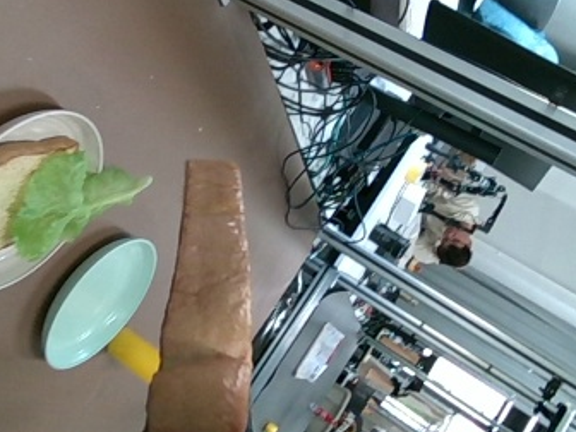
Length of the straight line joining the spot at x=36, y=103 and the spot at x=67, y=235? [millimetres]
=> It comes to 147 mm.
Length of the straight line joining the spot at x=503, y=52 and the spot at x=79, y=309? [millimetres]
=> It comes to 798 mm.
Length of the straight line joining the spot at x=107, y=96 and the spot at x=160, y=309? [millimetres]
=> It comes to 538 mm.
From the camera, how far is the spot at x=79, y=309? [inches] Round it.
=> Somewhere near 34 in.
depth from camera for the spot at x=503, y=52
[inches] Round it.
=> It's 44 in away.
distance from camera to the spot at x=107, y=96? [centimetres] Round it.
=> Maybe 68 cm.
